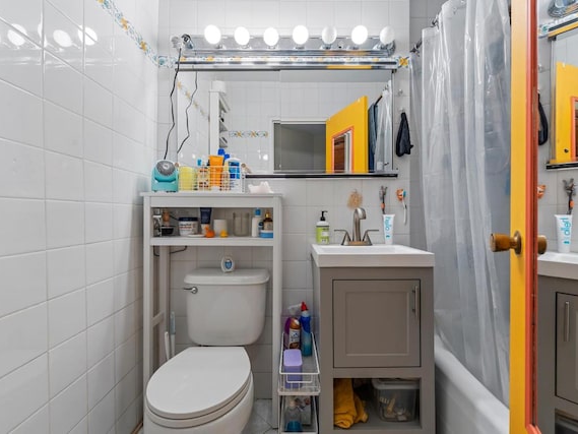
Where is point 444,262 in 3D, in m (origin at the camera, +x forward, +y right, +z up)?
(1.41, 0.69, -0.20)

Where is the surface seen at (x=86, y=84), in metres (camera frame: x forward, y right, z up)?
(1.15, -0.73, 0.48)

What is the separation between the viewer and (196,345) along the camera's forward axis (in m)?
1.72

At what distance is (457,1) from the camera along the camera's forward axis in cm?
133

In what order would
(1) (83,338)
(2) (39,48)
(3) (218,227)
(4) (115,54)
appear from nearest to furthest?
1. (2) (39,48)
2. (1) (83,338)
3. (4) (115,54)
4. (3) (218,227)

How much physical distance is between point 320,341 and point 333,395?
278 mm

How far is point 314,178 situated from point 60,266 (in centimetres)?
121

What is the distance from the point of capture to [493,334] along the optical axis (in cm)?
106

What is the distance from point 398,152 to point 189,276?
50.7 inches

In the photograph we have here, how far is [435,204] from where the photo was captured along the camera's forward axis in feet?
4.80

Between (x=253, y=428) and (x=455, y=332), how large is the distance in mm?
1050

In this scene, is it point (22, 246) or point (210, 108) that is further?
point (210, 108)

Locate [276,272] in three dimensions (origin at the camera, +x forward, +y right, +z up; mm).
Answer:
(1528, -59, -269)

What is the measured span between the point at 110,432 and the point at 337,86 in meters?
1.95

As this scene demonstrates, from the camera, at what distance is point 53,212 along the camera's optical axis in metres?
0.99

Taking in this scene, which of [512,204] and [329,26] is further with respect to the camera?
[329,26]

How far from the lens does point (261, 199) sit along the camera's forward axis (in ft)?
5.01

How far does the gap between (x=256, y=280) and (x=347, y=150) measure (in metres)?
0.85

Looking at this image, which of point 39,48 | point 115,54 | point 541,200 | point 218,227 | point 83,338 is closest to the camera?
point 541,200

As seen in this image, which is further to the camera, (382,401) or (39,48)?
(382,401)

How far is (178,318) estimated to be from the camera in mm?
1764

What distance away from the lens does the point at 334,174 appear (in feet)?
5.75

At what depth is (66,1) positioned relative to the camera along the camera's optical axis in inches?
41.6
